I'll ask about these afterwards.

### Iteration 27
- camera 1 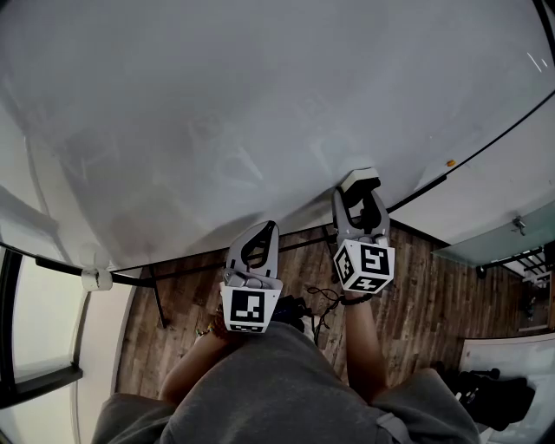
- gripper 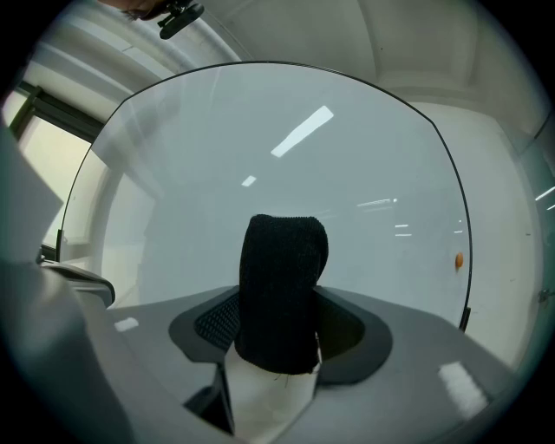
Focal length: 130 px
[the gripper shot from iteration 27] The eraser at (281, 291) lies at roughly 9.5 cm from the camera.
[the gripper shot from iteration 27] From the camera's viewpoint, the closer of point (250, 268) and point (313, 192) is point (250, 268).

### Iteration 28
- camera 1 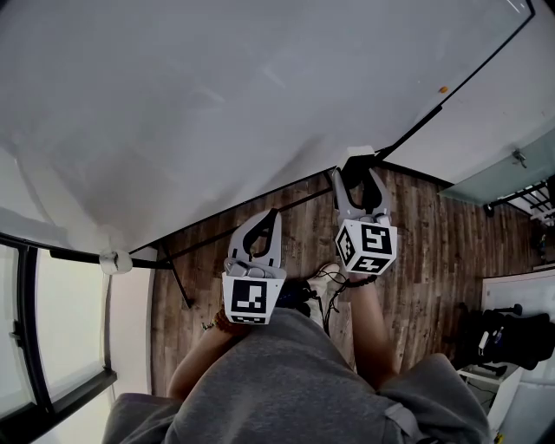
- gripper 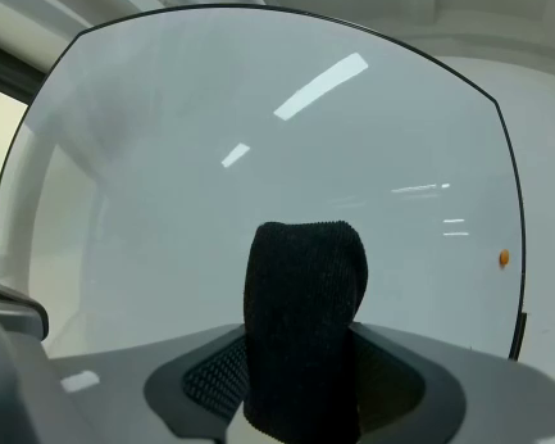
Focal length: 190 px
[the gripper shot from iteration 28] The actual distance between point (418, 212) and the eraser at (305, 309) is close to 24.7 cm.
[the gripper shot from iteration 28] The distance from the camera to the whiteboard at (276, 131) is 24.3 cm.
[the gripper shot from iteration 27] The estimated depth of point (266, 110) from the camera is 17.3 cm.
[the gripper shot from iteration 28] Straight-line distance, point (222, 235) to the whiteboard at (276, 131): 14.9 cm.
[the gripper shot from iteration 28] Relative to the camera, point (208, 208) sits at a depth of 22.1 cm.
